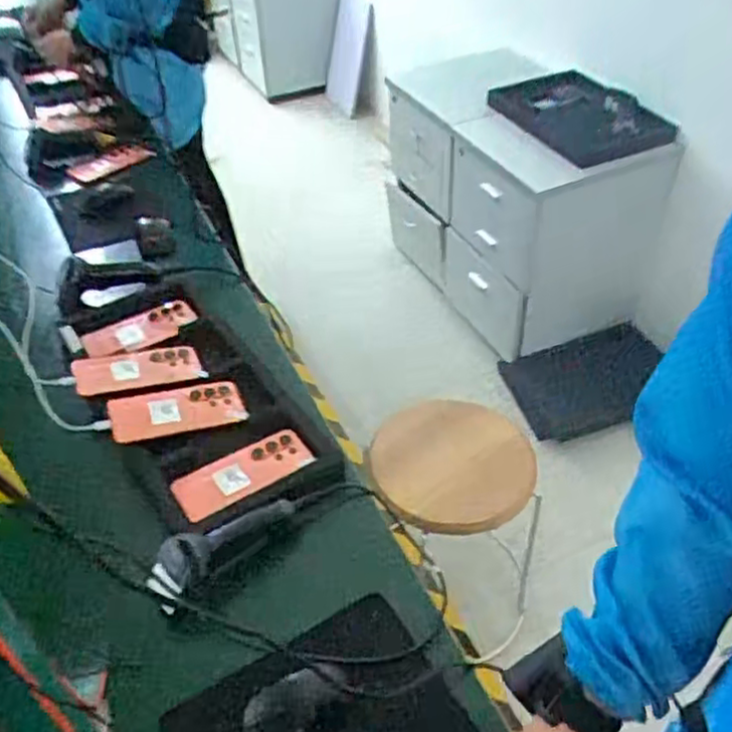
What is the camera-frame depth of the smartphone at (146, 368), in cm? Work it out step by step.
Edges: (74, 379), (200, 361)
Physical size across the line of sight ≈ 18.2 cm
Apparent size = √((200 - 74)² + (379 - 361)²) = 127 px
Focal length ≈ 720 px
Depth = focal length · physical size / apparent size = 720 · 18.2 / 127 = 103.2 cm
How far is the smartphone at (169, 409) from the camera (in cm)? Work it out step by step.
Edges: (110, 423), (242, 401)
Physical size across the line of sight ≈ 18.3 cm
Apparent size = √((242 - 110)² + (423 - 401)²) = 134 px
Depth = focal length · physical size / apparent size = 720 · 18.3 / 134 = 98.3 cm
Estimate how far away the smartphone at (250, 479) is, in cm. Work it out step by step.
Edges: (178, 505), (303, 442)
Physical size across the line of sight ≈ 17.6 cm
Apparent size = √((303 - 178)² + (505 - 442)²) = 140 px
Depth = focal length · physical size / apparent size = 720 · 17.6 / 140 = 90.5 cm
